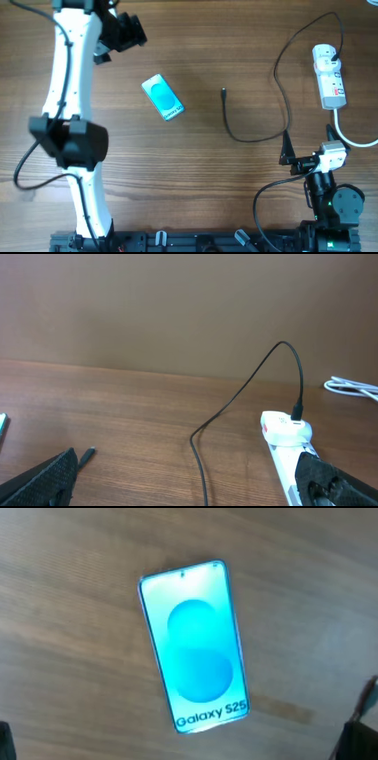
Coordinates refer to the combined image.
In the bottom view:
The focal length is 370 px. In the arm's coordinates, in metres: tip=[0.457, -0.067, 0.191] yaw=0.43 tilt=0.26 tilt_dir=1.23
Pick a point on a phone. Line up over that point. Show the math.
Phone: at (199, 649)
Spot straight below the gripper: (131, 583)
Gap right in the image ≈ 0.055 m
Gap up in the image ≈ -0.055 m
Image right, in the arm's axes = (cos(yaw), sin(yaw)) = (cos(0.43), sin(0.43)) = (0.909, 0.417)
Image up, in the arm's axes = (-sin(yaw), cos(yaw)) = (-0.417, 0.909)
Move = gap right × image right + gap up × image up = 0.055 × (0.909, 0.417) + (-0.055) × (-0.417, 0.909) = (0.073, -0.027) m
Goal = tip + move = (0.457, -0.067) + (0.073, -0.027) = (0.530, -0.094) m
Distance to move = √(0.073² + (-0.027)²) = 0.078 m
Lined up before moving (within 0.02 m)? 0.078 ≥ 0.02, so no
